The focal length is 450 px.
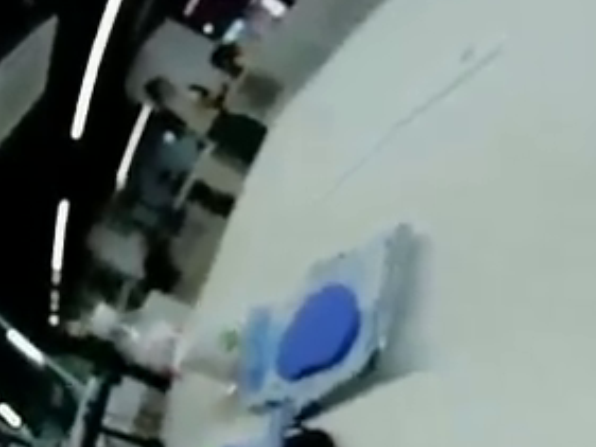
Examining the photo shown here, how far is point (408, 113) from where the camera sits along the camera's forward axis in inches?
17.08

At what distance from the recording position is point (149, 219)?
4560 mm

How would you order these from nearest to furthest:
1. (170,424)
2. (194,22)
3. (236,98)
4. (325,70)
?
(170,424) → (325,70) → (236,98) → (194,22)

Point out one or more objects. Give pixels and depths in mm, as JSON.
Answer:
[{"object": "pouch", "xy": [331, 327], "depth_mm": 319}]

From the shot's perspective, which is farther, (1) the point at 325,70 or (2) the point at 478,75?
(1) the point at 325,70

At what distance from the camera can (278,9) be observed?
11.830 ft

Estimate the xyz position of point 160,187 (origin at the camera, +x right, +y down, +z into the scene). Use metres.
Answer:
(-1.423, -0.407, 4.505)

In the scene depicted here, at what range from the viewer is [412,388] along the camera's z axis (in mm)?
229

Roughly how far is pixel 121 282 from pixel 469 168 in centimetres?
477.5

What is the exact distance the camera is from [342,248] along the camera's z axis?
40.7cm

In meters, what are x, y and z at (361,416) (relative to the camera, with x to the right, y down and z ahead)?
(0.038, 0.118, 0.255)

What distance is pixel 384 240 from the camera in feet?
1.021

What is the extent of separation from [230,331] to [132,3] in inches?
170.36

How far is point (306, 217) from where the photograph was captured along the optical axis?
0.545 meters

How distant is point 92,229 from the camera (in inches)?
178.17

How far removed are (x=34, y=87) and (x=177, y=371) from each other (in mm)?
3441

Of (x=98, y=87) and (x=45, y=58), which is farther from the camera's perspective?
(x=98, y=87)

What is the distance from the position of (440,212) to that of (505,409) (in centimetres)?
15.5
